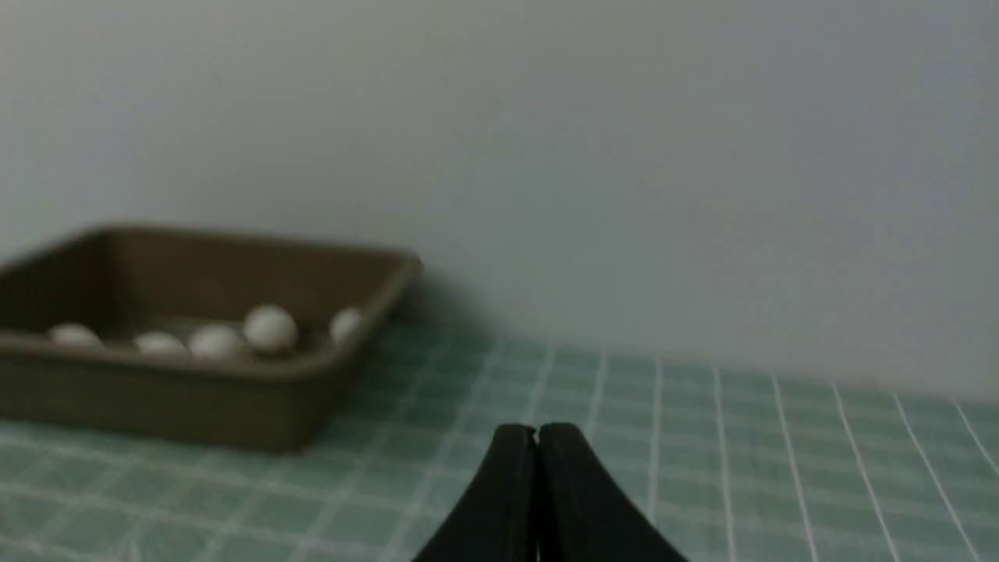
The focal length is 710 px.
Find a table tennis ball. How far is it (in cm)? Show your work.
Position in the image: (268, 326)
Opposite edges: (243, 329), (296, 329)
Span in pixels = 296 - 243 = 53 px
Real span ≈ 4.2 cm
Distance = focal length · real span / span in pixels = 710 · 4.2 / 53 = 56.3 cm
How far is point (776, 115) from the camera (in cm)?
52.3
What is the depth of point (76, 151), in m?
0.66
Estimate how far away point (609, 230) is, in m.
0.59
